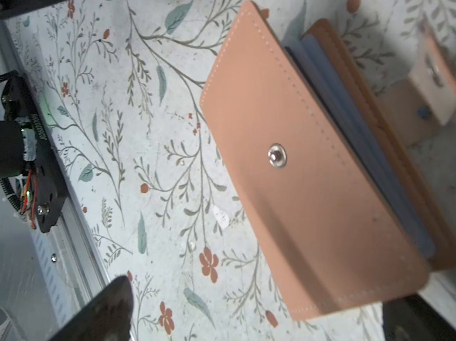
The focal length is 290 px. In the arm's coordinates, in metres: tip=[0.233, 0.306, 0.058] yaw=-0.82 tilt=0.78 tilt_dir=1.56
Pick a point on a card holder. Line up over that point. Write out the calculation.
Card holder: pixel (327, 204)
Going straight down, the gripper lands at: (292, 273)
Offset right in the image ≈ 0.018 m
Offset up in the image ≈ 0.028 m
Image right, in the arm's axes = (cos(yaw), sin(yaw)) = (cos(-0.82), sin(-0.82)) = (0.682, -0.731)
Image up, in the arm's axes = (-sin(yaw), cos(yaw)) = (0.731, 0.682)
Move = offset right × image right + offset up × image up = 0.018 × (0.682, -0.731) + 0.028 × (0.731, 0.682) = (0.033, 0.006) m
Goal = tip + move = (0.233, 0.306) + (0.033, 0.006) = (0.266, 0.312) m
Distance to move = √(0.033² + 0.006²) = 0.034 m
Already lined up (within 0.02 m)? 0.034 ≥ 0.02, so no
